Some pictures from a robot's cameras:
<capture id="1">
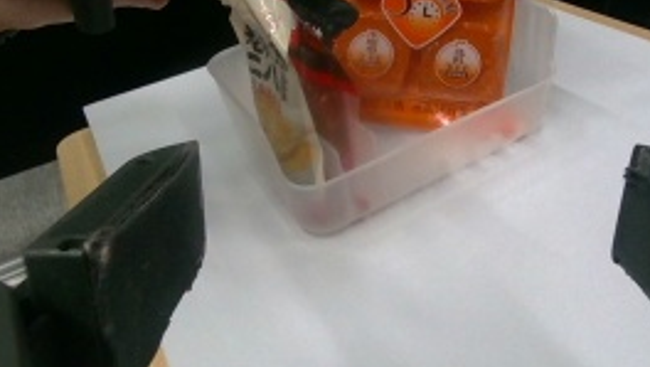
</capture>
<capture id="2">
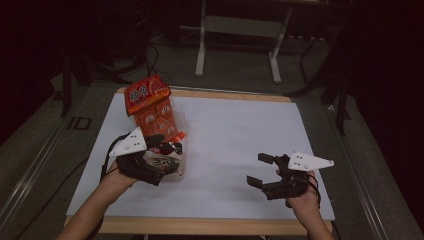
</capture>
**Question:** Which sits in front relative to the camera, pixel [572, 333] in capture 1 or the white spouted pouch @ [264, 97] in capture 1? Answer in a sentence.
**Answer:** Looking at pixel [572, 333] in capture 1 and the white spouted pouch @ [264, 97] in capture 1, what sits nearer the lens is pixel [572, 333] in capture 1.

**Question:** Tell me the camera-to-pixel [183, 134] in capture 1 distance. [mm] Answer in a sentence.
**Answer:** Looking through the camera, pixel [183, 134] in capture 1 is about 498 millimeters away.

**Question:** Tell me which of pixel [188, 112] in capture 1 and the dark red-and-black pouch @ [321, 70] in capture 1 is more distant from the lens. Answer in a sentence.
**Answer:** Between pixel [188, 112] in capture 1 and the dark red-and-black pouch @ [321, 70] in capture 1, the more distant from the lens is pixel [188, 112] in capture 1.

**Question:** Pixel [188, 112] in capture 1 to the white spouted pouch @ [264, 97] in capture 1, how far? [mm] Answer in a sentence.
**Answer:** The distance of pixel [188, 112] in capture 1 from the white spouted pouch @ [264, 97] in capture 1 is about 202 millimeters.

